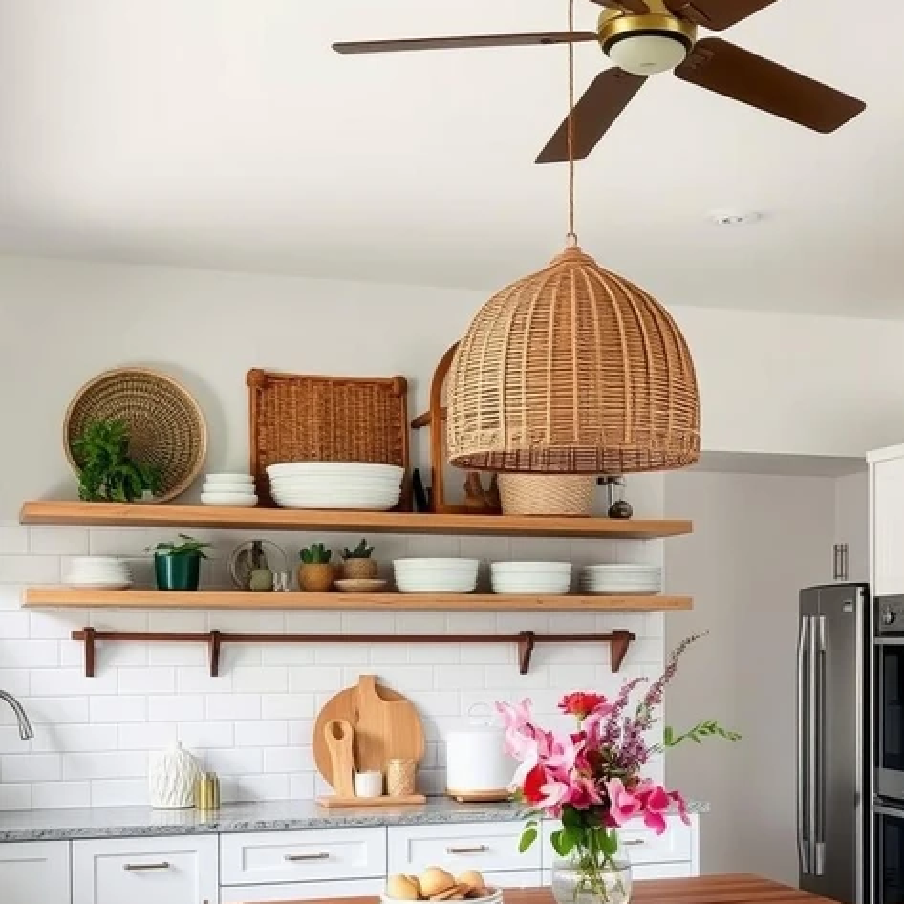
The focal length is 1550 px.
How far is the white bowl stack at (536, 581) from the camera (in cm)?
565.6
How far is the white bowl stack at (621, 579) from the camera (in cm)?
583.2
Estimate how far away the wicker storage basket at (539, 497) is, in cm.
562.9
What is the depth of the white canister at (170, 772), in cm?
534.8
